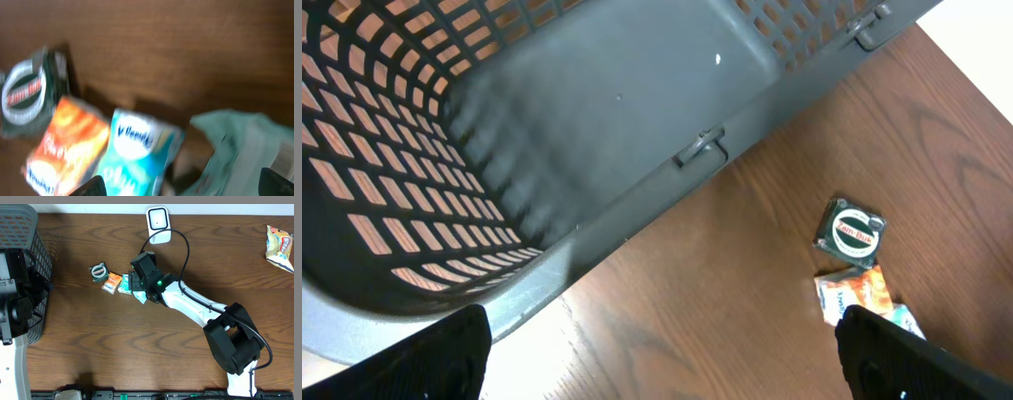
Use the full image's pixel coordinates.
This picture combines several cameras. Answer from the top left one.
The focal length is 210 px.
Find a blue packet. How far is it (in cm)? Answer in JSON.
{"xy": [136, 161], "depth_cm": 13.6}
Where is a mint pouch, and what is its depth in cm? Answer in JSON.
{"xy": [250, 161], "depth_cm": 12.2}
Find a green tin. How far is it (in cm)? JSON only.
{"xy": [28, 91], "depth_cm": 18.2}
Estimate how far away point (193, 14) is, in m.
0.173
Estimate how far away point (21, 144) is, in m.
0.209
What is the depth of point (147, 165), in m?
0.135
